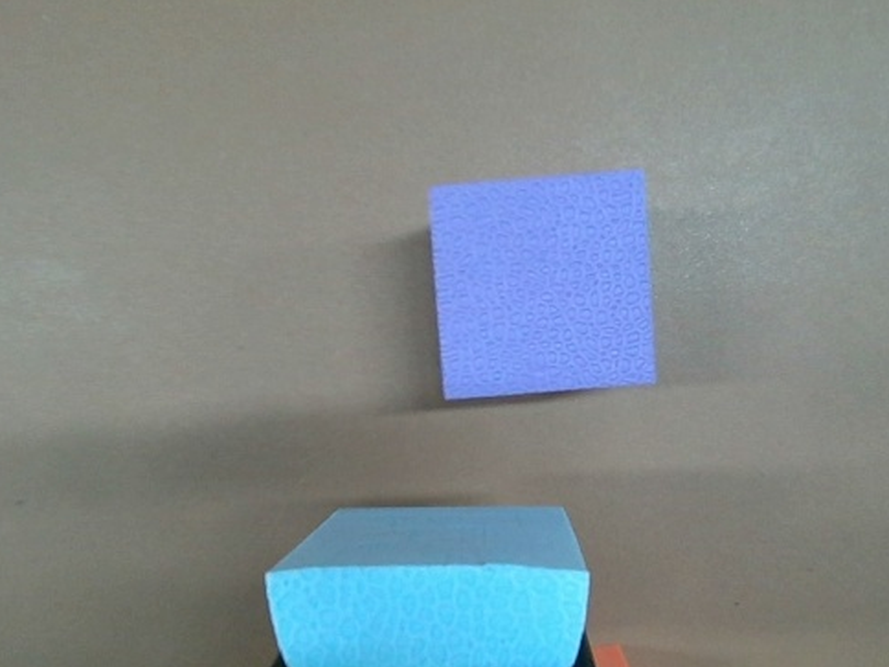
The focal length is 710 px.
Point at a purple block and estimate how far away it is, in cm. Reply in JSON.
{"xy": [542, 260], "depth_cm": 18.8}
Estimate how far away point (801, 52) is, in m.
0.242
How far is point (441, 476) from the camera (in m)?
0.256
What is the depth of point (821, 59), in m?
0.242
